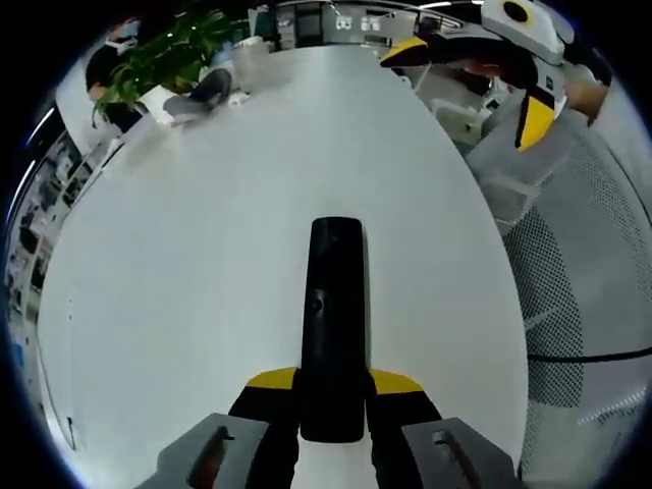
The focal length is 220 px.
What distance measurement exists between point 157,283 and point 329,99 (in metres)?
0.367

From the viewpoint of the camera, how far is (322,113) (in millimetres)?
264

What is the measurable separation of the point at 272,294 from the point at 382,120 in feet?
0.889

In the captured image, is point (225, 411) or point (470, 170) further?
point (470, 170)

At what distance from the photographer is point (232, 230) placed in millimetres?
173

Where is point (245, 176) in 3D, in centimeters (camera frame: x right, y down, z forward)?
(-9.9, -9.2, 20.4)

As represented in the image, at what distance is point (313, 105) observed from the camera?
28.1cm

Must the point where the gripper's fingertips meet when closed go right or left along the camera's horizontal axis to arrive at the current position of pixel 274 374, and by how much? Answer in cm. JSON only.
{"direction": "left", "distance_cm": 2.9}

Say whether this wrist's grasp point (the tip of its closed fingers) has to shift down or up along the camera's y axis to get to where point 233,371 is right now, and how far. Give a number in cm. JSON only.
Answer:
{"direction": "down", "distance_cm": 2.5}

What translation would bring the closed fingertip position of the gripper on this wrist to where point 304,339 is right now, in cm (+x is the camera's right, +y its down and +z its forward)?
(-1.6, -0.7, -0.7)

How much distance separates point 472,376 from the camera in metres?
0.117

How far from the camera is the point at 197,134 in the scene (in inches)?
10.59

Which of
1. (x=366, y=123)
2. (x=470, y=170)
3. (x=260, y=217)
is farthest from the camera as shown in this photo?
(x=366, y=123)

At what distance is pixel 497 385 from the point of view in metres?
0.111

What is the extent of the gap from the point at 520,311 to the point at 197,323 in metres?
0.269

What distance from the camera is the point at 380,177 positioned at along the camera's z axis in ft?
0.648

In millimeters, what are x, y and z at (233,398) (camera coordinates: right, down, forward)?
(-71, 94, 115)

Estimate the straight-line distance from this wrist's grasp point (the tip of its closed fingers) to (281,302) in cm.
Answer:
4.8

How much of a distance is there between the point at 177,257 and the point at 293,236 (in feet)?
0.384

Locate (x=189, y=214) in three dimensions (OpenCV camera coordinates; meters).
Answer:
(-0.155, -0.051, 0.185)

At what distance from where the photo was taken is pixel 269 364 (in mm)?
127

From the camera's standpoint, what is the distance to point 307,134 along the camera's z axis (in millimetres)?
236

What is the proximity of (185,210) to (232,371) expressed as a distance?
17.4 centimetres

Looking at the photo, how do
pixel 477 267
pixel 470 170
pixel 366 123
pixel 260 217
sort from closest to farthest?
1. pixel 477 267
2. pixel 260 217
3. pixel 470 170
4. pixel 366 123

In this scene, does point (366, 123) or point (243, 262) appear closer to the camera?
point (243, 262)

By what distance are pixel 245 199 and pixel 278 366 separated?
15.2cm
